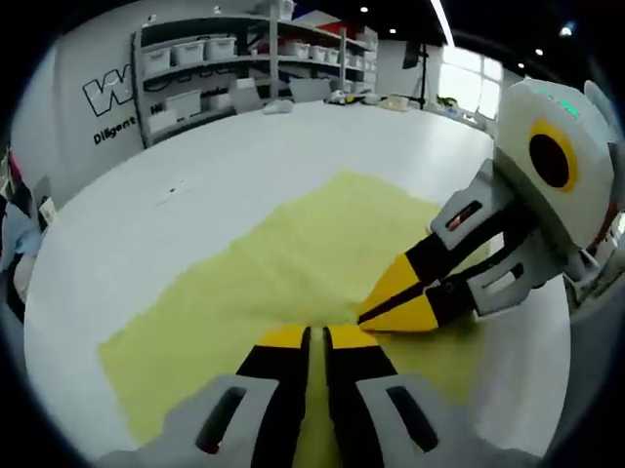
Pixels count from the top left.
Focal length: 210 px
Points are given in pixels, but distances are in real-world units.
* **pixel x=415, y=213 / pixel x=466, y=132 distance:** 1108 millimeters
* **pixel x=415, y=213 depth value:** 221 millimeters
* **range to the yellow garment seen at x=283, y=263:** 163 millimeters
